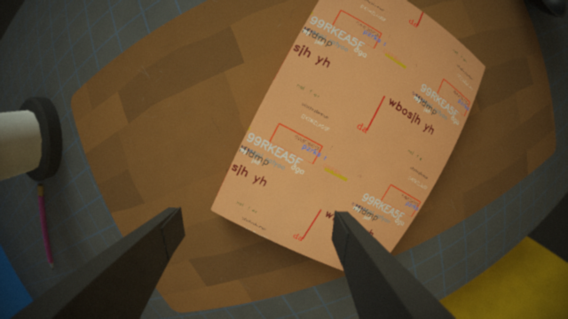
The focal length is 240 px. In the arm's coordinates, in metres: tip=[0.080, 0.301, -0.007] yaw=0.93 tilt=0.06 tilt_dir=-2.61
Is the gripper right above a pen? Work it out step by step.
Pen: pixel (44, 223)
Spot straight below the gripper: (263, 200)
Offset right in the image ~ -0.282 m
Offset up in the image ~ -0.064 m
Image right, in the arm's axes = (cos(yaw), sin(yaw)) = (cos(0.93), sin(0.93)) = (0.598, 0.802)
Image up, in the arm's axes = (-sin(yaw), cos(yaw)) = (-0.802, 0.598)
Move = offset right * image right + offset up * image up = -0.282 * (0.598, 0.802) + (-0.064) * (-0.802, 0.598) = (-0.117, -0.264) m
New position = tip + move = (0.080, 0.301) + (-0.117, -0.264) = (-0.037, 0.037) m
Distance to move = sqrt((-0.117)**2 + (-0.264)**2) = 0.289 m
Lined up (within 0.02 m)? 0.289 >= 0.02, so no
